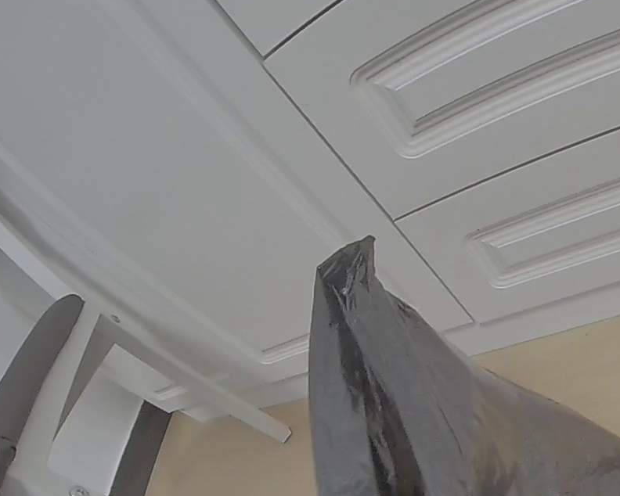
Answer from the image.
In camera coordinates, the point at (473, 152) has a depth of 31.6 cm.
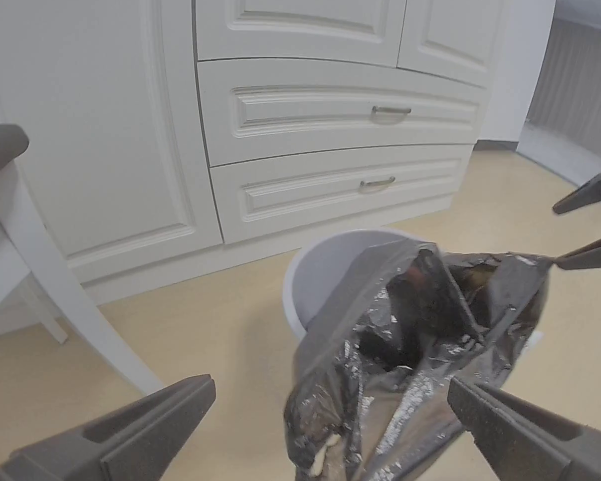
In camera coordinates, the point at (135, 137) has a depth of 37.5 cm.
